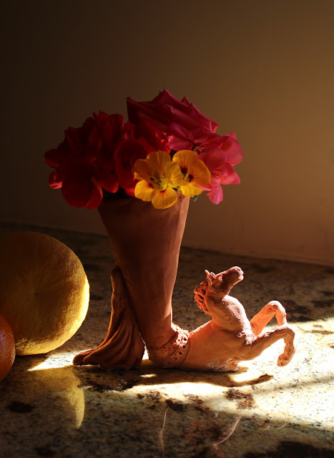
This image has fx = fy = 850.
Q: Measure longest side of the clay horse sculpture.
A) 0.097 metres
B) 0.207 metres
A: B
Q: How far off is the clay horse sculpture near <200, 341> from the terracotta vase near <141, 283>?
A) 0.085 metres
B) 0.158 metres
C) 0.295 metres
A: A
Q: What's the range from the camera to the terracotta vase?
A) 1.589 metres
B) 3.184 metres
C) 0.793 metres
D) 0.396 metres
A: C
